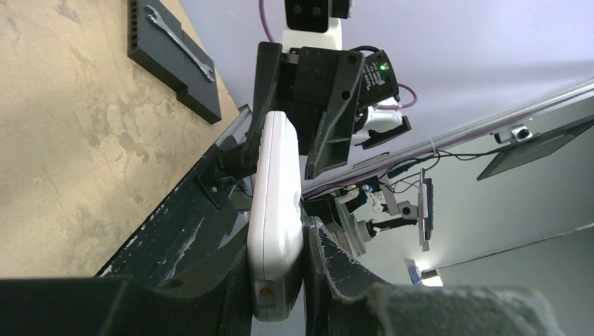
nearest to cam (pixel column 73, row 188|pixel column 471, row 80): Pixel column 73, row 188.
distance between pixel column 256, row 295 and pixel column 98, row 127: 33.4 centimetres.
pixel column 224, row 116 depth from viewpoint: 67.5 centimetres.
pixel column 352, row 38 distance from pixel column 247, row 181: 41.5 centimetres.
